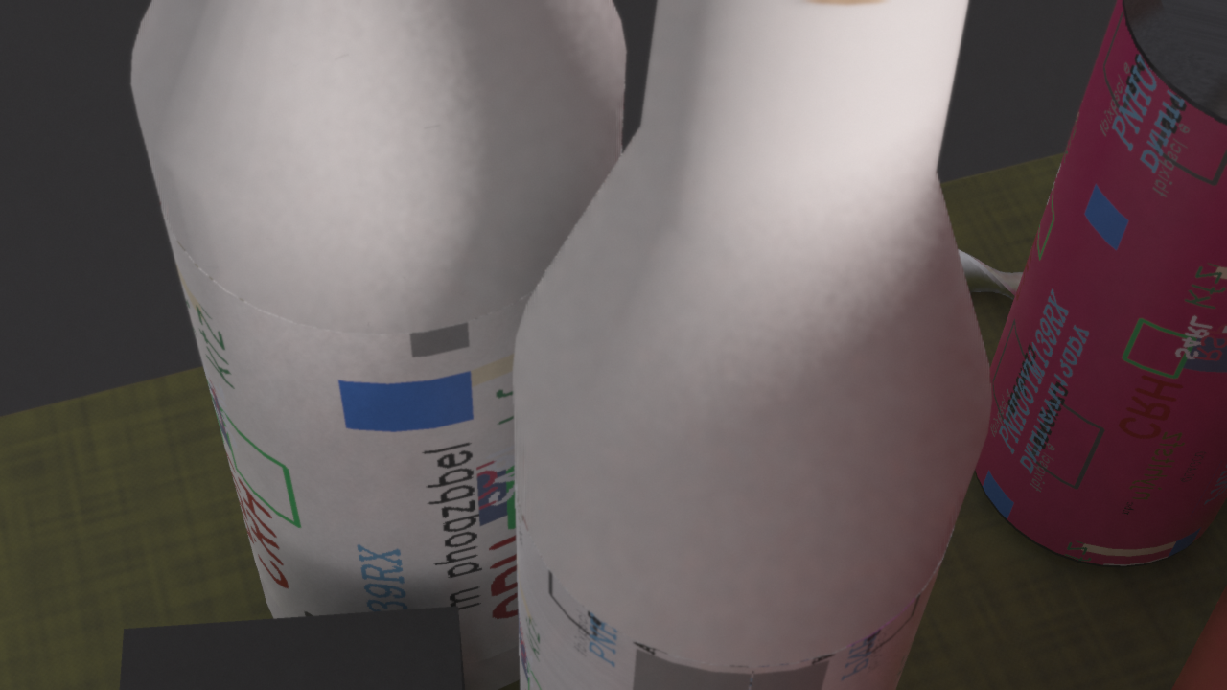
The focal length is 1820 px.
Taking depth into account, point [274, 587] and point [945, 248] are 7.0 inches apart.
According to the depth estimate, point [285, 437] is 11.0 inches from the camera.
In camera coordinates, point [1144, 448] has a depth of 13.0 inches.
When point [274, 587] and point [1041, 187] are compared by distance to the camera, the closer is point [274, 587].
